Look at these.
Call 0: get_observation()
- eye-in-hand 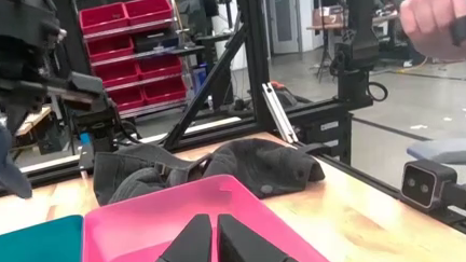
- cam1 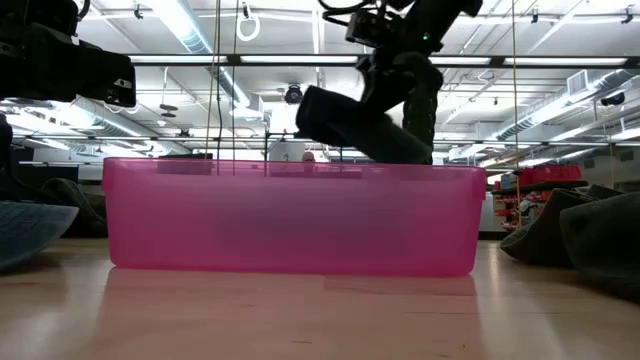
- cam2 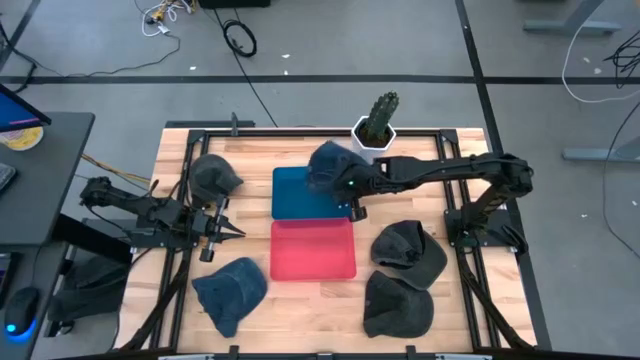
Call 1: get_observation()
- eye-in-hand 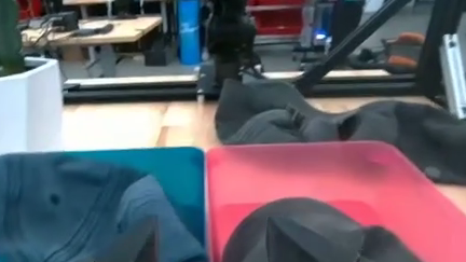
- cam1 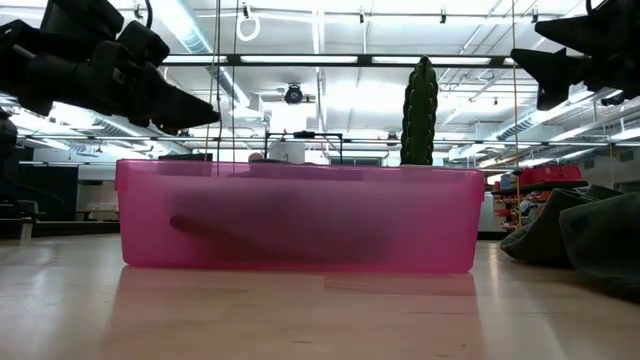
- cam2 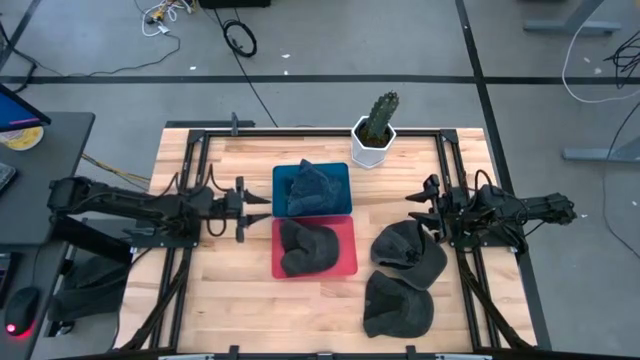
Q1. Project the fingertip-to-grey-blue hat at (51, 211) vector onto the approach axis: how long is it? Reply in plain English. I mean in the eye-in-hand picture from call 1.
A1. The gripper's remaining advance to be level with the grey-blue hat at (51, 211) is 13.1 centimetres.

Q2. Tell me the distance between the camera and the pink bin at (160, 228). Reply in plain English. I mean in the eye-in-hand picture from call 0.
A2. Measured from the camera, the pink bin at (160, 228) is 45.6 centimetres away.

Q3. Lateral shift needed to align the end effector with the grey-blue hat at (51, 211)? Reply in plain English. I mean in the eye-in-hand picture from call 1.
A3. Centering the tool tip on the grey-blue hat at (51, 211) calls for a sideways translation of 10.7 centimetres left.

